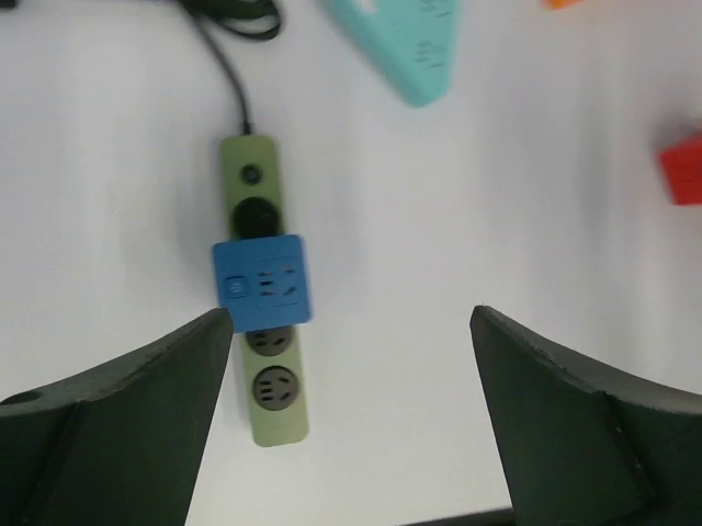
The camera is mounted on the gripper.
1. Is the spot at pixel (643, 321) nearer to the point the photo was taken from than the spot at pixel (411, 61)? Yes or no?
no
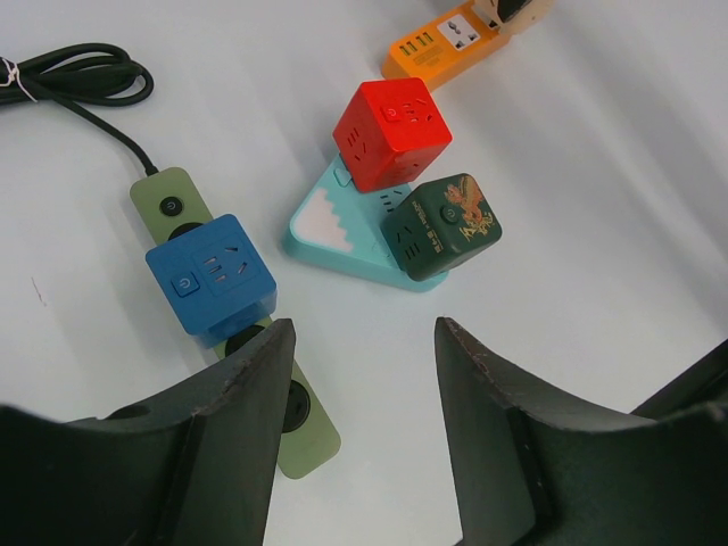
2. Is the spot at pixel (337, 152) nearer to the point the photo was taken from than the spot at pixel (309, 372)? Yes or no?
no
